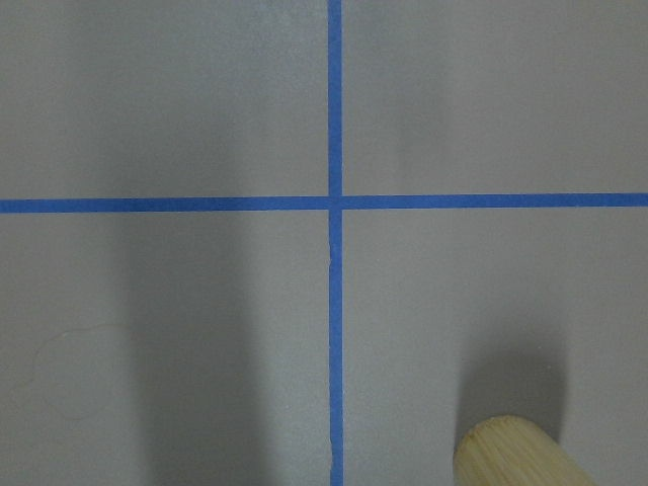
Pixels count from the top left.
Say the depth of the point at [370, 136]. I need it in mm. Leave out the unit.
343
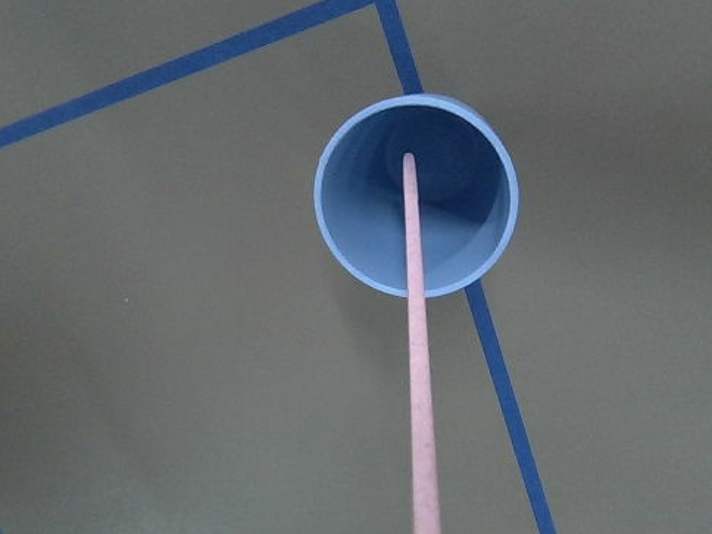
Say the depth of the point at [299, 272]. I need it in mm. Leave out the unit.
397
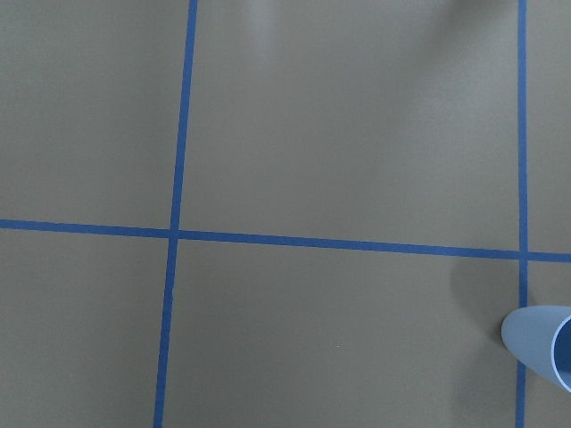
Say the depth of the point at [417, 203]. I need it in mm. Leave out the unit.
477
